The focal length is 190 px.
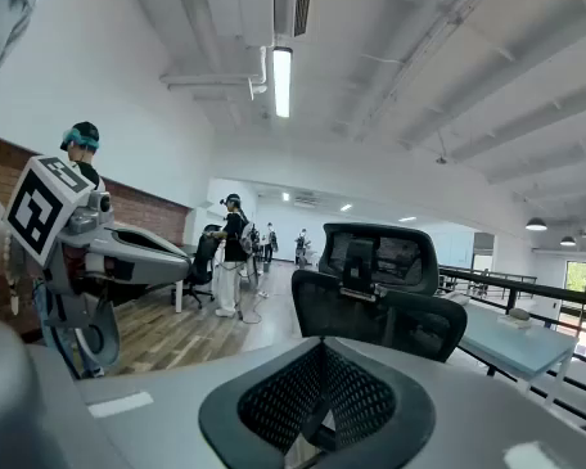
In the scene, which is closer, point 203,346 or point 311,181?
point 203,346

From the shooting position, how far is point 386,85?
7.077 ft

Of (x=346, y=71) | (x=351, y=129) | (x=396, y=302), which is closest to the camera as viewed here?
(x=396, y=302)

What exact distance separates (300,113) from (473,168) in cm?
416.2

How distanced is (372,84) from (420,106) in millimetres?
913

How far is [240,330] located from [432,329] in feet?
7.265

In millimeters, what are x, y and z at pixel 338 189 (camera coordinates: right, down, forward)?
(886, -897, 3700)

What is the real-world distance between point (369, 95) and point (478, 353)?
335.7 centimetres

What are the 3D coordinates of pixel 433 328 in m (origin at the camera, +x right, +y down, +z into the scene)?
(0.319, 0.217, 0.344)

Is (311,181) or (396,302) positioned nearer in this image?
(396,302)

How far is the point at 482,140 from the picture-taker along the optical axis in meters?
2.443

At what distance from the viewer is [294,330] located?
89.11 inches

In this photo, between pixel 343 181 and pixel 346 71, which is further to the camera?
pixel 343 181

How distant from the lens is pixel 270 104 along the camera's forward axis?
2.983 metres

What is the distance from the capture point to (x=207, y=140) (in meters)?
3.520

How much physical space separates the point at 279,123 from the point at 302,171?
3.501 feet

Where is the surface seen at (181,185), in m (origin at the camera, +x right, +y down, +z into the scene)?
(-1.849, -0.810, 3.032)

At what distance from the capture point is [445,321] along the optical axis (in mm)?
329

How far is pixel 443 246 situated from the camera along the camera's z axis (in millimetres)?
4037

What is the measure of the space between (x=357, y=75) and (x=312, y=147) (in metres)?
1.652

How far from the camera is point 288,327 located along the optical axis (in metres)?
2.359

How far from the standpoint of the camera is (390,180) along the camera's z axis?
11.913ft

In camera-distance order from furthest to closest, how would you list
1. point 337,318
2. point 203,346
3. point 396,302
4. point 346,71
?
point 346,71 > point 203,346 > point 337,318 > point 396,302
